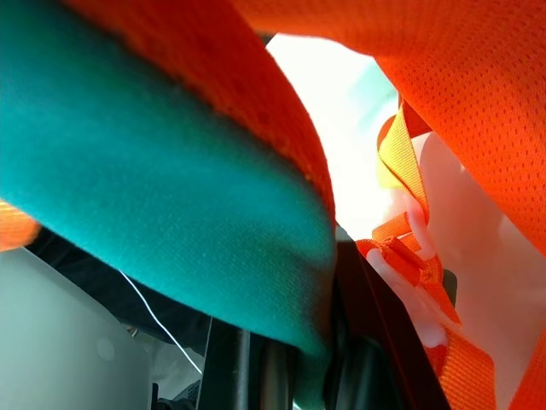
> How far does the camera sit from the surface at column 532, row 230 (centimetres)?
approximately 9 centimetres
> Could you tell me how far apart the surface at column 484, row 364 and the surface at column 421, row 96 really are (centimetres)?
approximately 8 centimetres
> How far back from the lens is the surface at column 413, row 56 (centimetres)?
approximately 8 centimetres
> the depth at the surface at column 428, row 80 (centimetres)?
approximately 9 centimetres
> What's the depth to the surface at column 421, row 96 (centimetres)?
approximately 9 centimetres
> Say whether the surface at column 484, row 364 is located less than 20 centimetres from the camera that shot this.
yes
